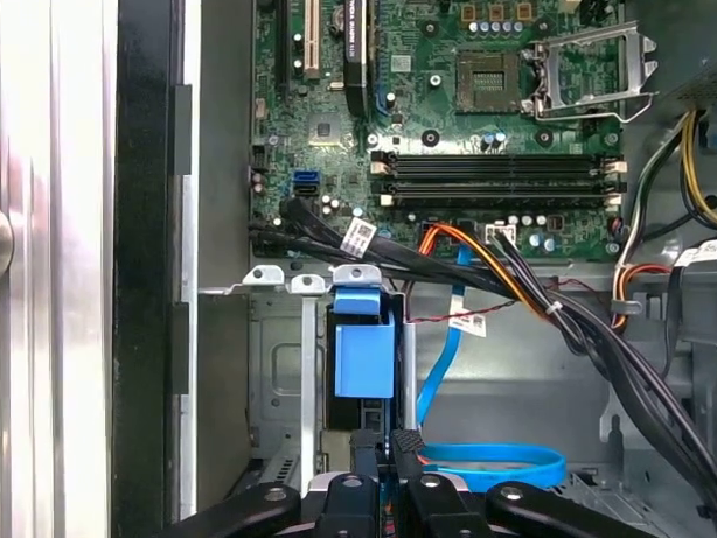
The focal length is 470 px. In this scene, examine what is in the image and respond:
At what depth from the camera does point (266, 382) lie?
0.324m

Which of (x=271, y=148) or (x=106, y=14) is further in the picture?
(x=106, y=14)

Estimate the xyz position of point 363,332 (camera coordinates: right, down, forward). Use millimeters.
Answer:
(2, 23, 168)

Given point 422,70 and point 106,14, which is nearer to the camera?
point 422,70

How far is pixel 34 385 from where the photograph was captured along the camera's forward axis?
1.100ft

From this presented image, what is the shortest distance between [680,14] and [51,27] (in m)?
0.418

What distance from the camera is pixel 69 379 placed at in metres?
0.335

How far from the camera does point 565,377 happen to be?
32.1cm

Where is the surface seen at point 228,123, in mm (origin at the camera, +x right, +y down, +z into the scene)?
(-71, -79, 250)

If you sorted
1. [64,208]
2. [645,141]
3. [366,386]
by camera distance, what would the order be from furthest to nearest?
[64,208] > [645,141] > [366,386]

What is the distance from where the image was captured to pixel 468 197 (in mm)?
291

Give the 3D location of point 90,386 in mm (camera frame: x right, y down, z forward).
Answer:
(-197, 87, 334)

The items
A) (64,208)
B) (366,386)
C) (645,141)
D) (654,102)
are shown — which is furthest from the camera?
(64,208)

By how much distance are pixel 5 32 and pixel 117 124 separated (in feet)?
0.951

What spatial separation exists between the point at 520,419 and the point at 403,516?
23.2cm

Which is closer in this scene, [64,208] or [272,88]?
[272,88]

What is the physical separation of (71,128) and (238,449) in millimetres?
263

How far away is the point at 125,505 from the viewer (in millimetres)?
152

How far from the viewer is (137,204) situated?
0.155 m

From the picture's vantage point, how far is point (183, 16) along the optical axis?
6.39 inches

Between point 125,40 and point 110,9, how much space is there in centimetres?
23.9

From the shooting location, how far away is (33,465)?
0.334 m

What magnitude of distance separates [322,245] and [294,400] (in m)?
0.128
